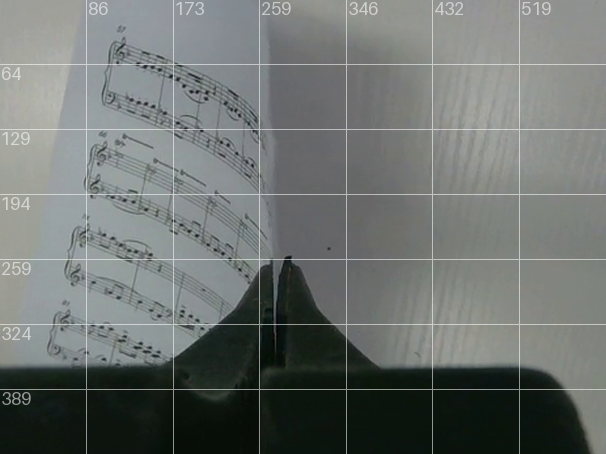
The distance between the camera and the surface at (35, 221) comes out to 0.245m.
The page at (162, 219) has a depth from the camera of 0.230m.
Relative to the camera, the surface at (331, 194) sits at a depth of 0.217m.
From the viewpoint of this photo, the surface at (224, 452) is 0.051m away.
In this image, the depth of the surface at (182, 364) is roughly 0.080m.
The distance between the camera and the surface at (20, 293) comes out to 0.255m.
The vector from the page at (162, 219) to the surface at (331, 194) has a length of 0.077m.
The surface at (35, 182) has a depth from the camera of 0.240m.
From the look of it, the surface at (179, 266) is 0.232m from the camera.
